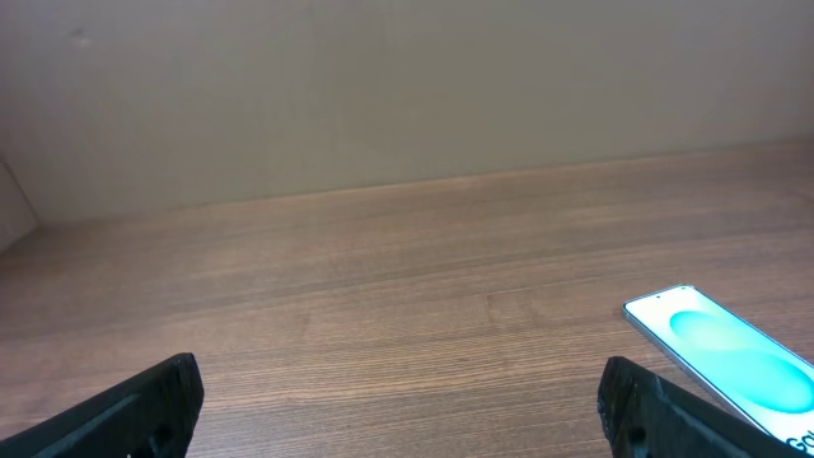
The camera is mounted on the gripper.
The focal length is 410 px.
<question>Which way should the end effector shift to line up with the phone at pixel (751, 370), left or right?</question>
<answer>I'm going with right.</answer>
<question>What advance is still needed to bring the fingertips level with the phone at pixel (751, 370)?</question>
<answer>About 0.139 meters along the axis.</answer>
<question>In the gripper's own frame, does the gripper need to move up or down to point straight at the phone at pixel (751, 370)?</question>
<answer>Shift down.</answer>
